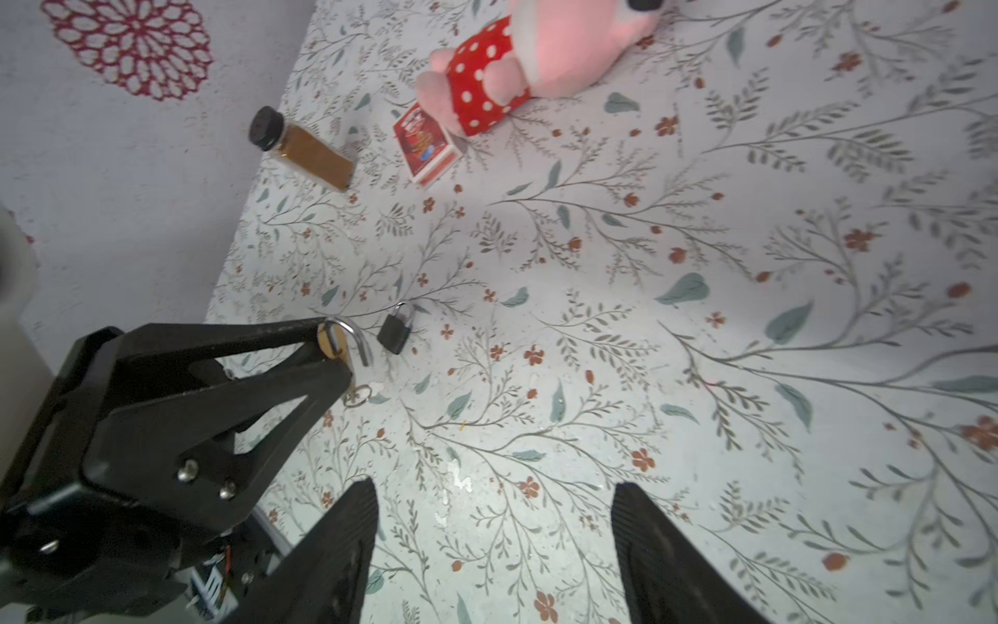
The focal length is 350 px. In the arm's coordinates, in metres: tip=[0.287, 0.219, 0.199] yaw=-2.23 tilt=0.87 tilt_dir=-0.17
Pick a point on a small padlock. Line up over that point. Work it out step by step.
Small padlock: at (396, 328)
Where the gripper would land: (618, 443)
Error right in the image ≈ -0.205 m
Error up in the image ≈ 0.097 m
Image right, in the arm's axes = (cos(yaw), sin(yaw)) = (cos(-2.23), sin(-2.23)) = (-0.612, -0.790)
Image up, in the arm's axes = (-sin(yaw), cos(yaw)) = (0.790, -0.612)
Move = error right × image right + error up × image up = -0.205 × (-0.612, -0.790) + 0.097 × (0.790, -0.612) = (0.202, 0.103) m
Goal = tip + move = (0.287, 0.219) + (0.202, 0.103) = (0.489, 0.322) m
Length of the move = √(0.202² + 0.103²) = 0.227 m
Lined up already (within 0.02 m)? 0.227 ≥ 0.02, so no
